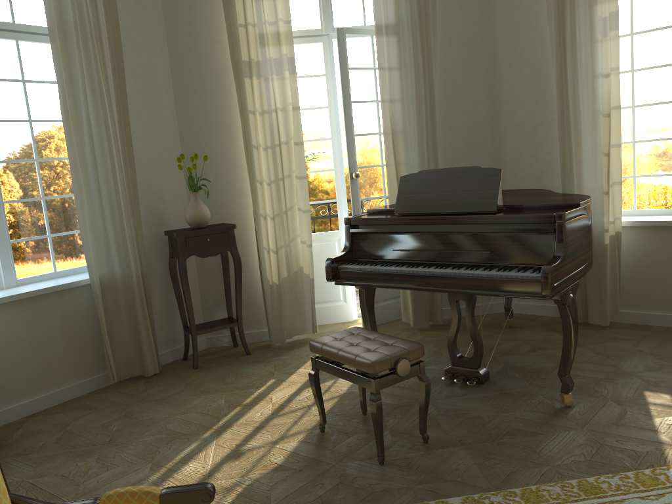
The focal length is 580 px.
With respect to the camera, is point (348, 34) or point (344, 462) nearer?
point (344, 462)

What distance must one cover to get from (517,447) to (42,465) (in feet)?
8.61

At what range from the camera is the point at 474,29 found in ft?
16.9

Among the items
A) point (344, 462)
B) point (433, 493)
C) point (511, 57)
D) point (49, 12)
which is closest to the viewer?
point (433, 493)

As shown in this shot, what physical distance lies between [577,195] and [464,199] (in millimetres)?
787

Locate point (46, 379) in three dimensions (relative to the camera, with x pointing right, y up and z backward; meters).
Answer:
(-2.08, -0.92, -4.17)

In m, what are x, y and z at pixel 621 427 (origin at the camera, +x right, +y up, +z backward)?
(1.53, -0.94, -3.11)

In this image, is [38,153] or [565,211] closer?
[565,211]

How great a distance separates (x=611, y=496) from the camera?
8.22ft

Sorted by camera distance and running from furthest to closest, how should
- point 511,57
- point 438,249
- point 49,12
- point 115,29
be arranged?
point 511,57
point 115,29
point 49,12
point 438,249

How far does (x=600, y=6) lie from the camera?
441 centimetres

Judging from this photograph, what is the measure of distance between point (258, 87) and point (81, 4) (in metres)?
1.41

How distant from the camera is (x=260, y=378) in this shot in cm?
435

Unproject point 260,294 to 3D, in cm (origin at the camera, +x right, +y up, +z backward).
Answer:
(-69, -38, -527)

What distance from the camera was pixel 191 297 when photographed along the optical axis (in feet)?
16.9

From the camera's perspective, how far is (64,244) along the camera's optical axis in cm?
457

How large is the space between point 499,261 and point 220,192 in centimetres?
268

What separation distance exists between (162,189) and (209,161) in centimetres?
47

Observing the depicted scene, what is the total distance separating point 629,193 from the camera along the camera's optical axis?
4977 mm

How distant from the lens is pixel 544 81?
16.2 ft

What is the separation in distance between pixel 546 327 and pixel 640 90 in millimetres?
2104

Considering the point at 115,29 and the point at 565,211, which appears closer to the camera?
the point at 565,211

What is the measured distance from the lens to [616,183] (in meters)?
4.57
